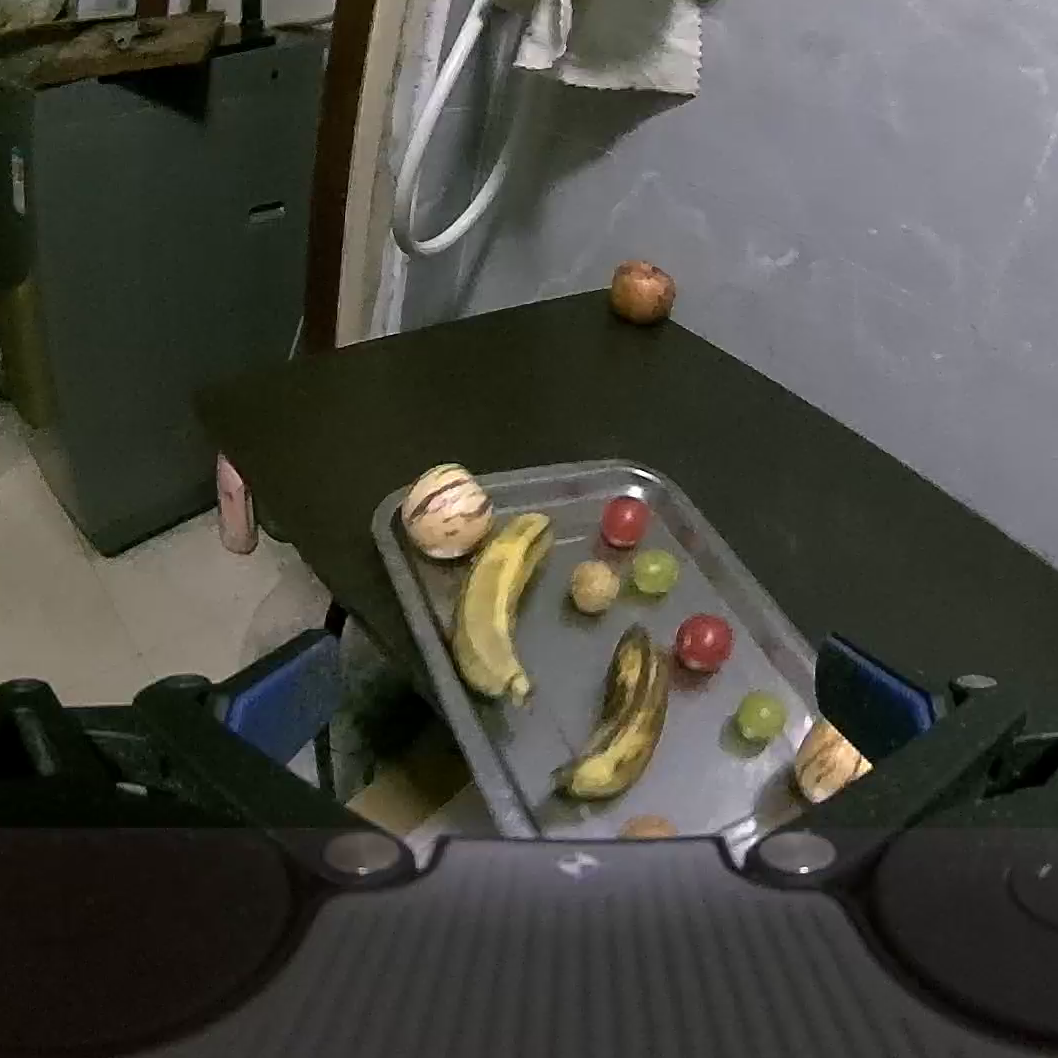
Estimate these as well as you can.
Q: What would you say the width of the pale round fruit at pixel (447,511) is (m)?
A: roughly 0.047 metres
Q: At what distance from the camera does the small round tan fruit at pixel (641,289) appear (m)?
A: Maybe 0.711 metres.
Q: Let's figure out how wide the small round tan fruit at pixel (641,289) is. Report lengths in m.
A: About 0.063 metres, judging by the image.
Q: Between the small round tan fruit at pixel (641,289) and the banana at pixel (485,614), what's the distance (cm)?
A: Close to 44.7 centimetres.
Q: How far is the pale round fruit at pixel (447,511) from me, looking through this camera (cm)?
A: I'd say 38.9 centimetres.
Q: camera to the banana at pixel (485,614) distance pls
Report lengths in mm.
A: I'd say 347 millimetres.
